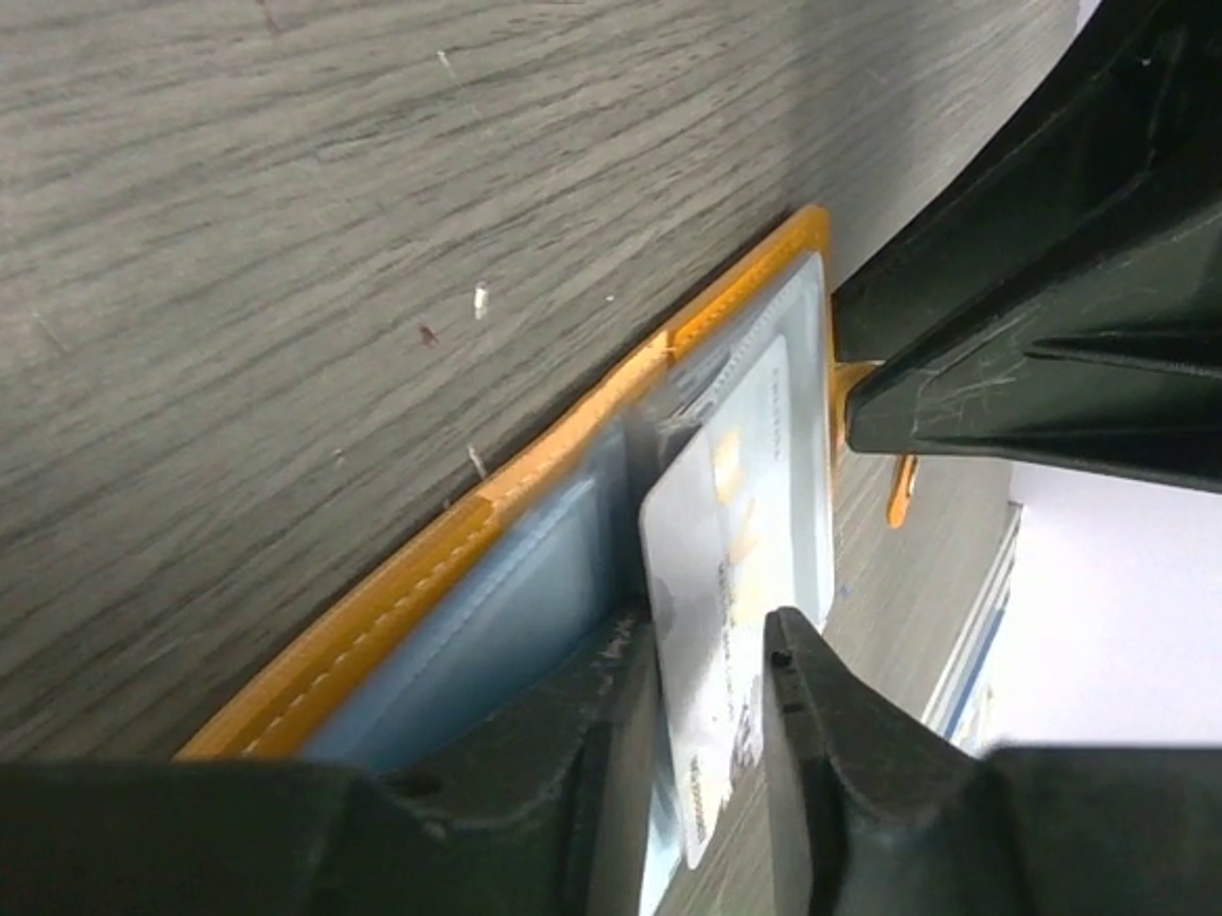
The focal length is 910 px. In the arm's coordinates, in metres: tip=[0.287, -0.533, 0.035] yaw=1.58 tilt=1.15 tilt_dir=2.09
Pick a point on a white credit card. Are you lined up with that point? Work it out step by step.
White credit card: pixel (715, 514)
Spot straight below the gripper: (693, 614)
Offset right in the image ≈ 0.010 m
Offset up in the image ≈ 0.015 m
Image right, in the arm's axes = (cos(yaw), sin(yaw)) = (cos(1.58), sin(1.58)) = (-0.009, 1.000)
Image up, in the arm's axes = (-sin(yaw), cos(yaw)) = (-1.000, -0.009)
Move = offset right · image right + offset up · image up = 0.010 · (-0.009, 1.000) + 0.015 · (-1.000, -0.009) = (-0.015, 0.010) m
Target = tip + move = (0.287, -0.533) + (-0.015, 0.010) = (0.272, -0.523) m
Length of the move = √((-0.015)² + 0.010²) = 0.018 m
Lined up (within 0.02 m)? 0.018 < 0.02, so yes
